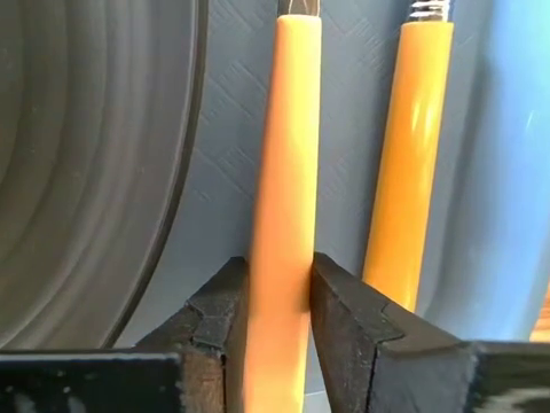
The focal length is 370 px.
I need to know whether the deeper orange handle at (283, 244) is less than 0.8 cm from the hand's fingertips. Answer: No.
